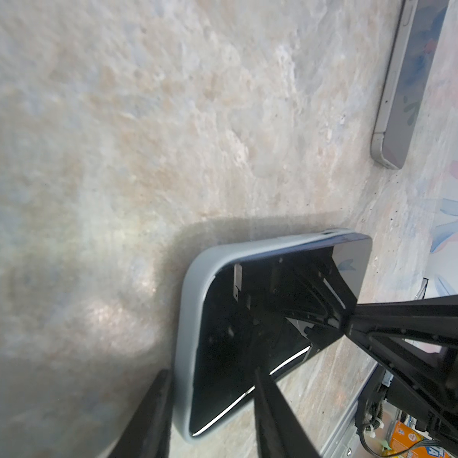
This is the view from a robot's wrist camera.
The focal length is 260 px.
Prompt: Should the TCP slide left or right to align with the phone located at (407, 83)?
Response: Right, judging by the image.

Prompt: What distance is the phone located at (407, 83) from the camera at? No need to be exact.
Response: Looks like 19 cm.

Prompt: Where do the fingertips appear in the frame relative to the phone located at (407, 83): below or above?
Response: The fingertips appear below the phone located at (407, 83) in the frame.

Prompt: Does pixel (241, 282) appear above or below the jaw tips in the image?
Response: Pixel (241, 282) appears above the jaw tips in the image.

